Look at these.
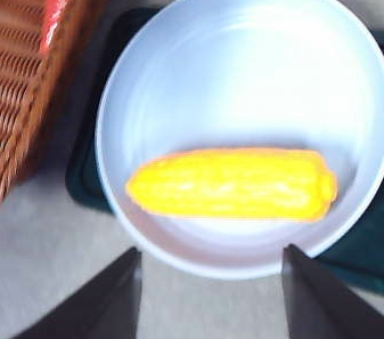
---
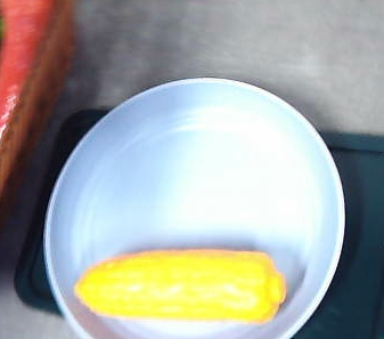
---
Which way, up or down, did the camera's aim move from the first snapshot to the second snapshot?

up

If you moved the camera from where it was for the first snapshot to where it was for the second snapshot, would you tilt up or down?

up

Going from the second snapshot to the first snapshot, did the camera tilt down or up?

down

